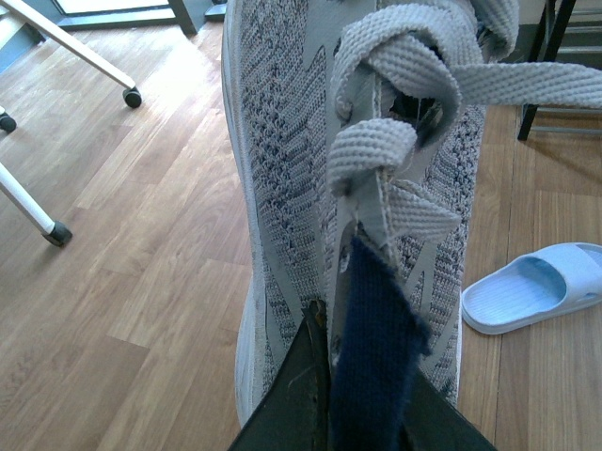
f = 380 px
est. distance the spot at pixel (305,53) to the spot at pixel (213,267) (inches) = 28.3
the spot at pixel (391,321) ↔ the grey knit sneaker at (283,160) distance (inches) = 2.4
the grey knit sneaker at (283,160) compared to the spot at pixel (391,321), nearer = spot at pixel (391,321)
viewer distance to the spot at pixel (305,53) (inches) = 4.1
